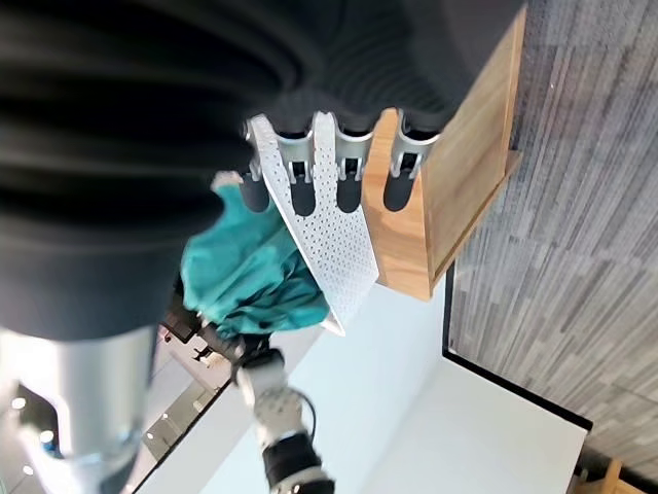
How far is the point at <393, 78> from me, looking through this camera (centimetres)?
7 centimetres
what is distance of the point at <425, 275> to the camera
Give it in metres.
0.59 metres
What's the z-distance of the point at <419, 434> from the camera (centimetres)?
140 centimetres
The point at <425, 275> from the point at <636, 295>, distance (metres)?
0.95 metres
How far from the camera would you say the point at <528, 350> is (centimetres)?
156 centimetres
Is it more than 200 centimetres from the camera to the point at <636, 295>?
no
